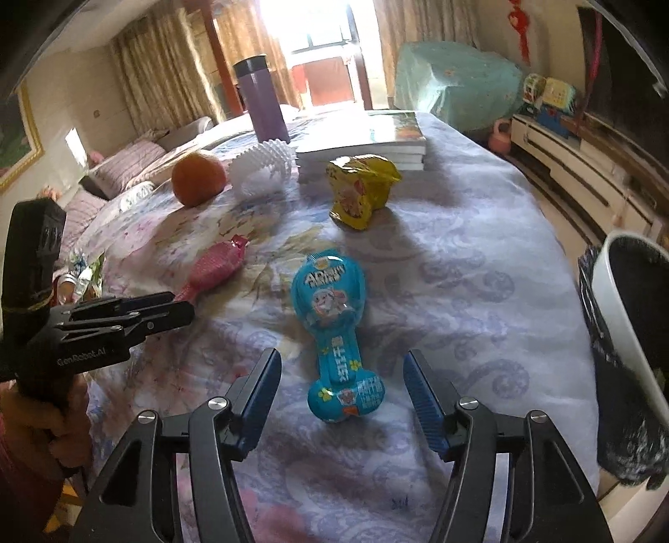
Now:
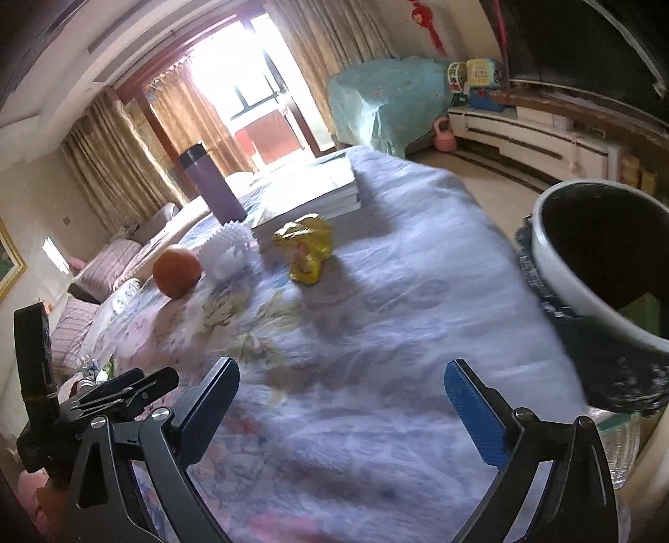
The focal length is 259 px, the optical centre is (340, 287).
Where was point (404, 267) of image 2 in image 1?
[470, 246]
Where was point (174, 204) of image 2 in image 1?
[211, 119]
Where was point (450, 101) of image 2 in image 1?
[518, 108]
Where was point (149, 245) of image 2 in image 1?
[173, 152]
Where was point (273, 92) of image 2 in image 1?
[342, 39]
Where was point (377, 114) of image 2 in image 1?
[443, 92]
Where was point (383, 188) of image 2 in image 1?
[451, 159]
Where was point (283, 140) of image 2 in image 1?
[337, 88]
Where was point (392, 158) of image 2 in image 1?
[461, 135]
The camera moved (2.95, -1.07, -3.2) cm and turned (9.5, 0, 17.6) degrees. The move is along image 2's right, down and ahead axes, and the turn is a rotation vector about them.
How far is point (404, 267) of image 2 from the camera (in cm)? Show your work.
In image 1: (470, 246)
Lens distortion: too large to triangulate
Estimated depth ≈ 19.3 cm
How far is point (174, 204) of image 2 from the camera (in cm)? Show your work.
In image 1: (211, 119)
Lens distortion: too large to triangulate
Estimated depth ≈ 208.4 cm
